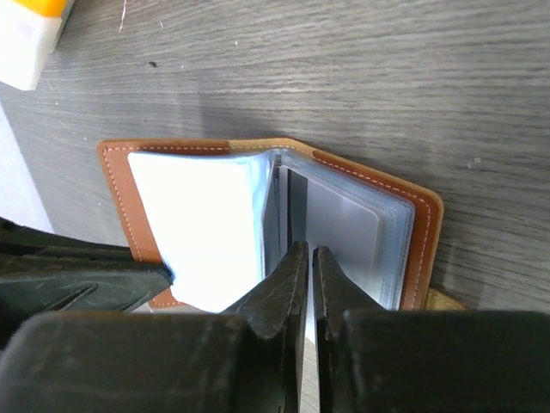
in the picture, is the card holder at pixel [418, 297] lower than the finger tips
yes

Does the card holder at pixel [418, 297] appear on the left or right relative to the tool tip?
right

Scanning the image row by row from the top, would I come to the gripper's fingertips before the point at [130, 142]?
no

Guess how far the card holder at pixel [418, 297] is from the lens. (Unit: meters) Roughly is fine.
0.14 m

